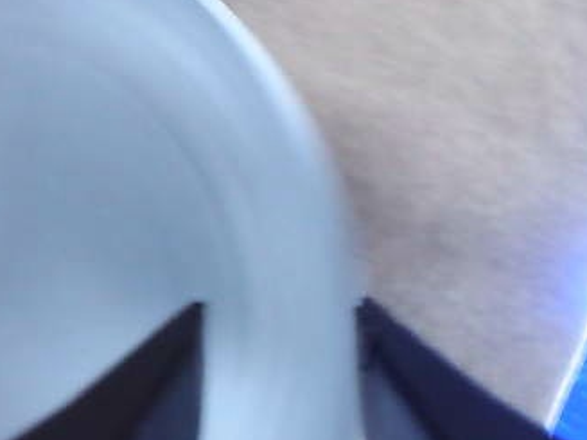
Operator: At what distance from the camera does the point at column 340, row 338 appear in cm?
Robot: Approximately 20.5 cm.
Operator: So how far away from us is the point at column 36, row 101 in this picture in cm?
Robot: Approximately 20.7 cm.
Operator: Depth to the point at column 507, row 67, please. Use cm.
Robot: Approximately 21.0 cm.
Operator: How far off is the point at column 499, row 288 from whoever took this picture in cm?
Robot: Approximately 20.8 cm.
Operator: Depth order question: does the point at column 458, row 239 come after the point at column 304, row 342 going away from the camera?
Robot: Yes.
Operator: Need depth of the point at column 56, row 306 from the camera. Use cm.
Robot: Approximately 20.7 cm.
